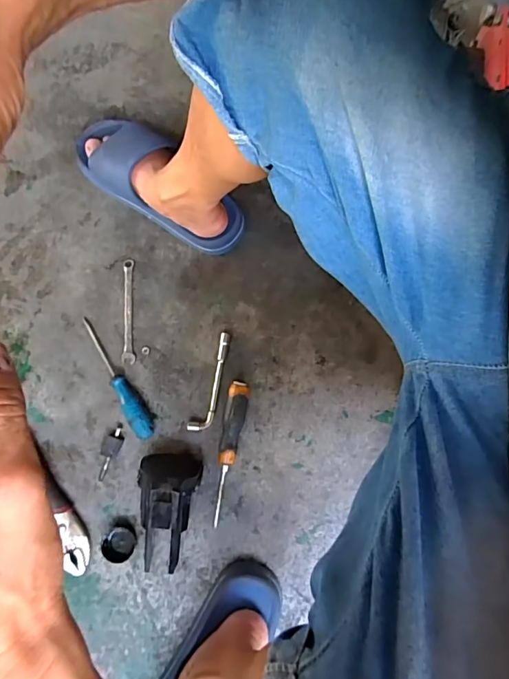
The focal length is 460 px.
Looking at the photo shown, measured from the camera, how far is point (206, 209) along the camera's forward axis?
0.604 meters

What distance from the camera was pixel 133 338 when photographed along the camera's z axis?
0.683 meters

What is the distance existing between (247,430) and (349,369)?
171 mm

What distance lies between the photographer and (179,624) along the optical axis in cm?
63.1

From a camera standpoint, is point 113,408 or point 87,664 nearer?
point 87,664

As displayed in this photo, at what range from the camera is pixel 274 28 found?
0.249 metres

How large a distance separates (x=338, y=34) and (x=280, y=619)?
655 millimetres

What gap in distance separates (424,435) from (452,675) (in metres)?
0.150

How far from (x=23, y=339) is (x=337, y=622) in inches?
22.93

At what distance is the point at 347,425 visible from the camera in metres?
0.655

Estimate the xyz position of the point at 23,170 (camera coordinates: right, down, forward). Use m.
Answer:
(-0.362, -0.268, 0.725)

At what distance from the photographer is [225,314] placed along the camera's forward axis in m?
0.684

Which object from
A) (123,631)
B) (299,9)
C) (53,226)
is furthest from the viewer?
(53,226)

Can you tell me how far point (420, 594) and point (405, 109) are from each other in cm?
28.1

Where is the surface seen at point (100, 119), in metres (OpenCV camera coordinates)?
(-0.244, -0.351, 0.723)

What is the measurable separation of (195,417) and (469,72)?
0.523 metres

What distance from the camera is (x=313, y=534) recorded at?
639 millimetres

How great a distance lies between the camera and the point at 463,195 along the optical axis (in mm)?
311

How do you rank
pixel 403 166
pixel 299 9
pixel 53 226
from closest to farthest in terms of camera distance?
pixel 299 9 → pixel 403 166 → pixel 53 226

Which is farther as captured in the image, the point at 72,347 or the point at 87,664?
the point at 72,347

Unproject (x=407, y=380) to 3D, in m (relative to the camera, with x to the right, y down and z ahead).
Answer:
(0.134, 0.034, 0.395)

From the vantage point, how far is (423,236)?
12.57 inches

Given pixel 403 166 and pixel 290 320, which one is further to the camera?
pixel 290 320
